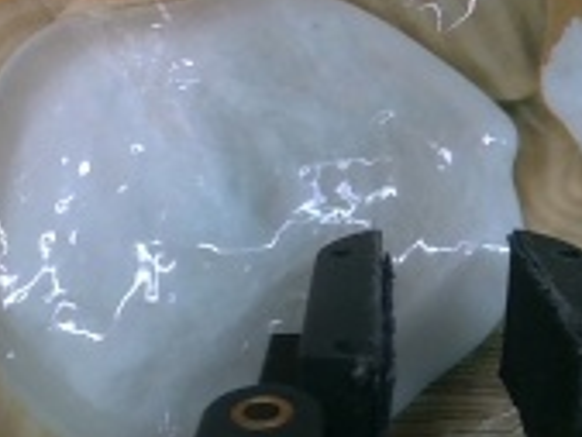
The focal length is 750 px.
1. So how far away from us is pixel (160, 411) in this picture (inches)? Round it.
4 in
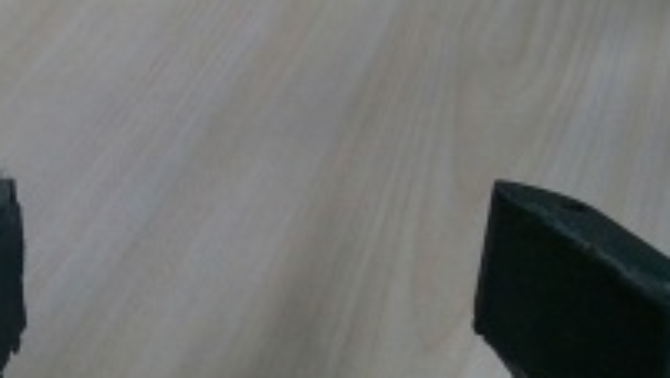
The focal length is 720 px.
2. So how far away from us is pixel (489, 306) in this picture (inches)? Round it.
4 in
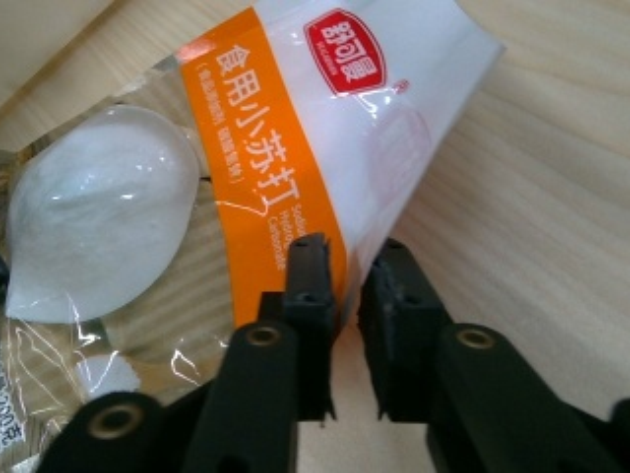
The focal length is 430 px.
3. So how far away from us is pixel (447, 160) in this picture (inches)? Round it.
6 in
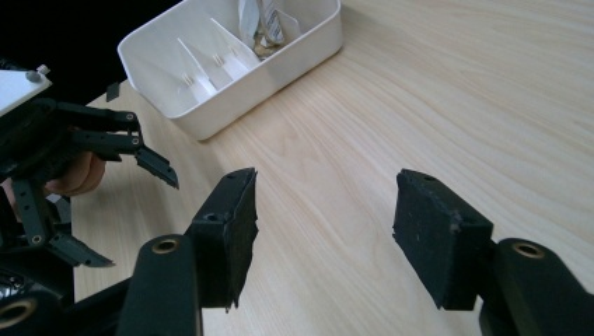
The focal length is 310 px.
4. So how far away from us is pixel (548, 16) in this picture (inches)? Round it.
12 in
